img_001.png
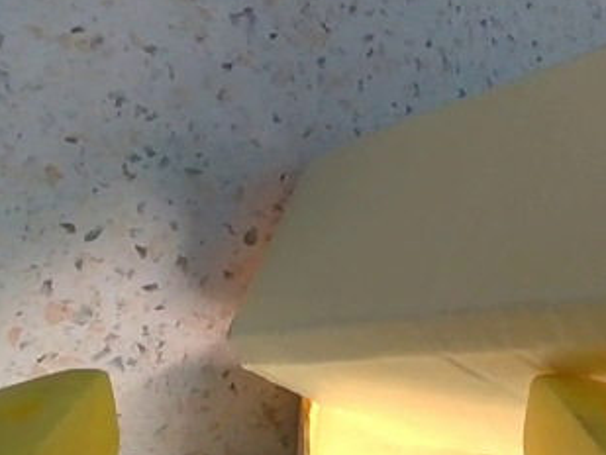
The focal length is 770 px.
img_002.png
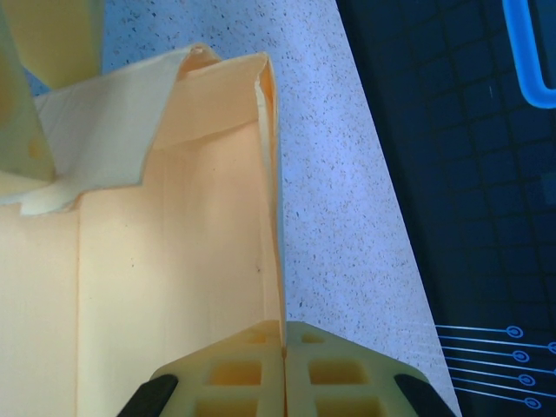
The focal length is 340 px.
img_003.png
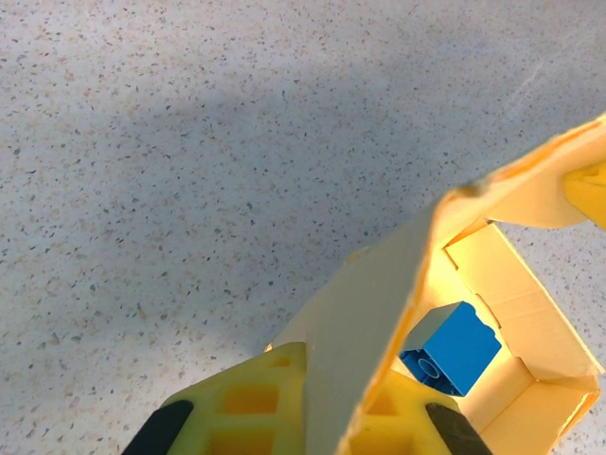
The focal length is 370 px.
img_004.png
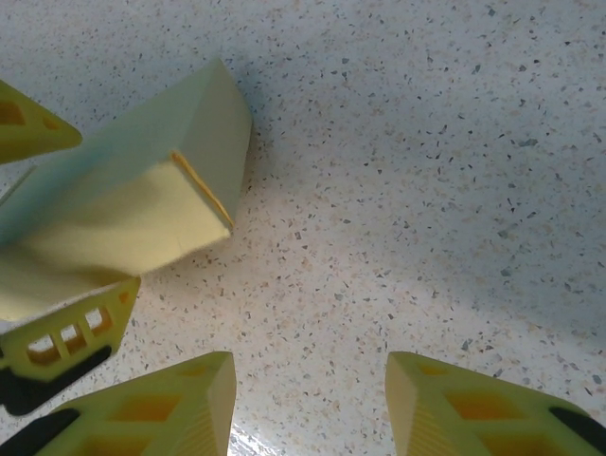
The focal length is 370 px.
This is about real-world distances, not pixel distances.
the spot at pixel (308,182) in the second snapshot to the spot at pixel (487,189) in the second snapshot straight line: 22 cm
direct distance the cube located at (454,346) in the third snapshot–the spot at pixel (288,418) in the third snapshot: 16 cm
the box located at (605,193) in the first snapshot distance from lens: 9 cm
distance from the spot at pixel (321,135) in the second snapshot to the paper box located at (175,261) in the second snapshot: 22 cm
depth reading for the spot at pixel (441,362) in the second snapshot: 46 cm
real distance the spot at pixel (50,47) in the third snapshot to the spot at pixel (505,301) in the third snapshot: 34 cm
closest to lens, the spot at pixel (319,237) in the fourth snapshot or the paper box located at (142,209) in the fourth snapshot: the paper box located at (142,209) in the fourth snapshot
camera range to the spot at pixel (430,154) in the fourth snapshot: 19 cm
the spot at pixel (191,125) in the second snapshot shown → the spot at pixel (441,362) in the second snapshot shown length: 48 cm
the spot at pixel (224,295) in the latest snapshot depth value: 22 cm
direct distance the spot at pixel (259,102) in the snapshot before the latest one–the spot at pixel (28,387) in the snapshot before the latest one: 22 cm
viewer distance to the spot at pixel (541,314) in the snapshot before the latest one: 21 cm
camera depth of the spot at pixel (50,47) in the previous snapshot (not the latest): 25 cm
